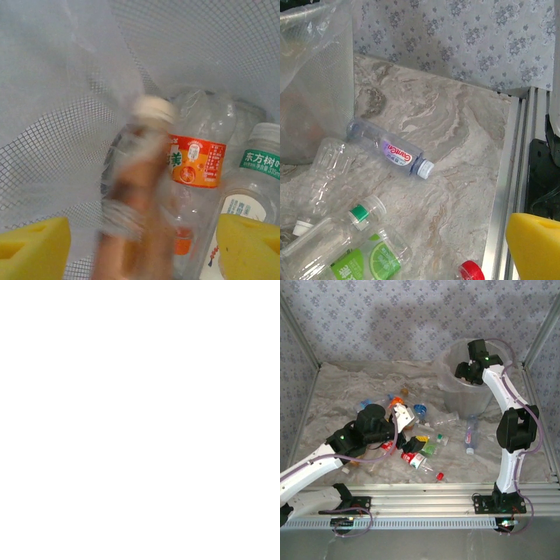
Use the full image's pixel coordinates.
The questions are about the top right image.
end effector tip to the green-labelled bottle @ (365, 263) distance = 9.0 inches
